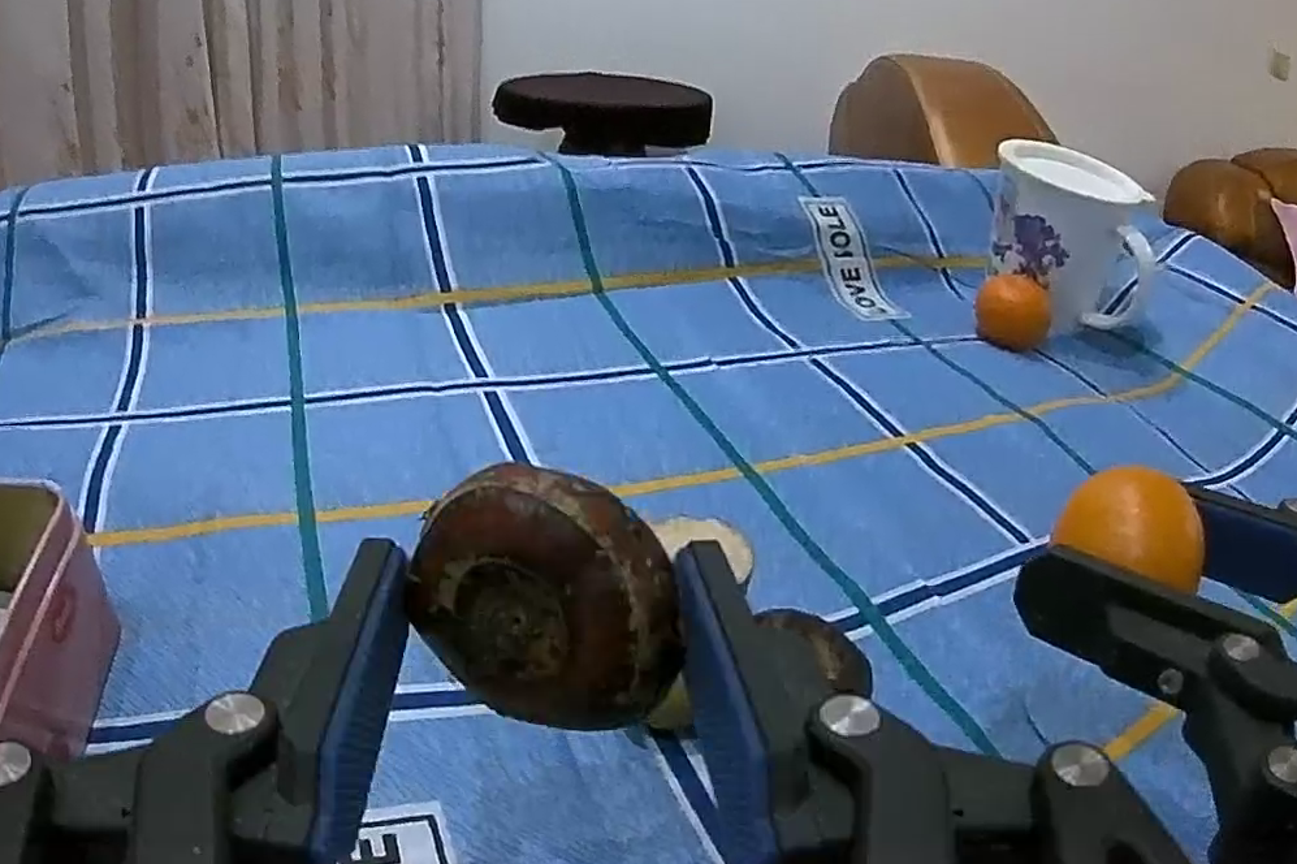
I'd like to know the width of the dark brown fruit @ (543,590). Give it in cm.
4 cm.
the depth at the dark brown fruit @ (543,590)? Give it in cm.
11 cm.
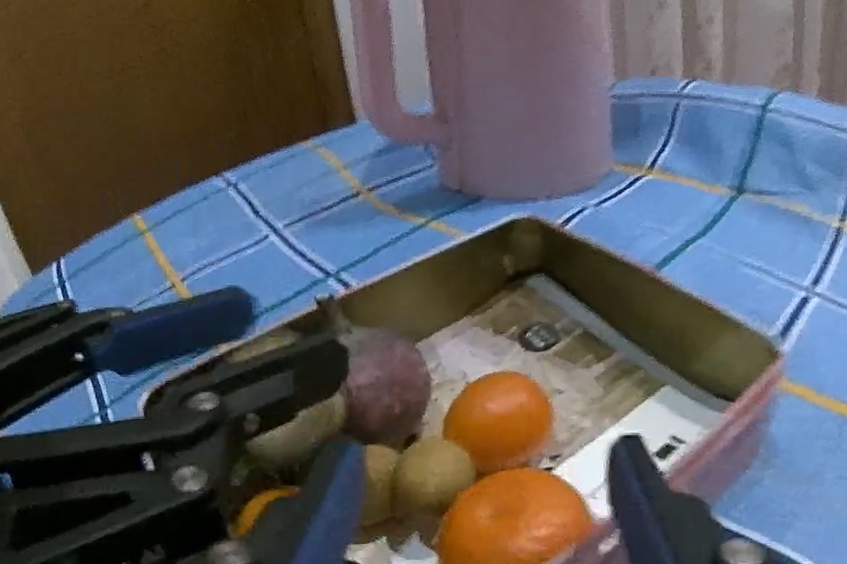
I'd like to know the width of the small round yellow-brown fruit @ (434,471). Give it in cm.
3 cm.
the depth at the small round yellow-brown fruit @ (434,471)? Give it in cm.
17 cm.
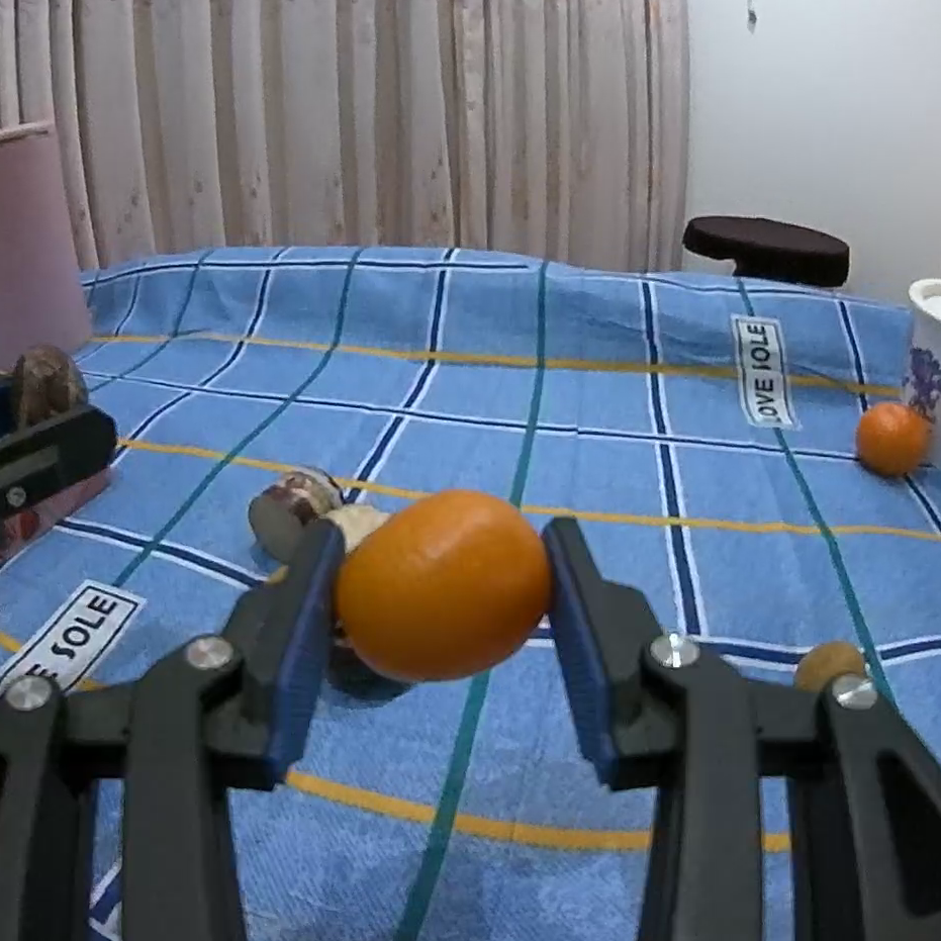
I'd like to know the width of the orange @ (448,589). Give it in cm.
4 cm.
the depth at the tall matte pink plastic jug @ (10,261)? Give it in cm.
43 cm.
